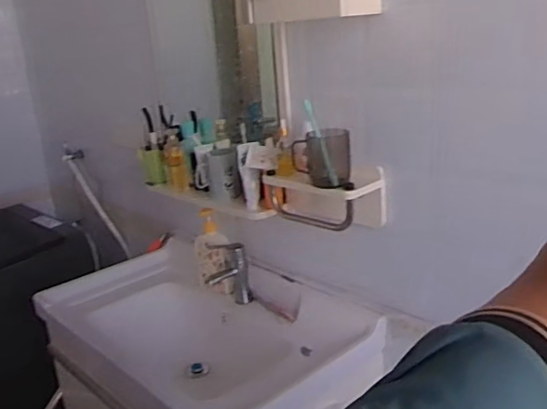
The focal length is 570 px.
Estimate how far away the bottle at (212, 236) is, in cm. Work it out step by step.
Edge pixels: (207, 208), (215, 290)
True span ≈ 21.3 cm
Span in pixels = √((215 - 207)² + (290 - 208)²) = 82 px
Depth = focal length × true span / span in pixels = 570 × 21.3 / 82 = 148.1 cm
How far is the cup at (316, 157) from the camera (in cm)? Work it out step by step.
Edge pixels: (324, 128), (324, 188)
True span ≈ 11.6 cm
Span in pixels = 188 - 128 = 60 px
Depth = focal length × true span / span in pixels = 570 × 11.6 / 60 = 110.2 cm
